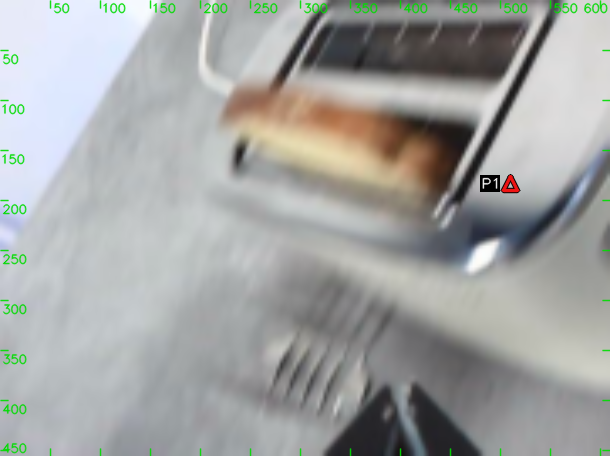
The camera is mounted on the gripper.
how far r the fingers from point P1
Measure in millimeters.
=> 154
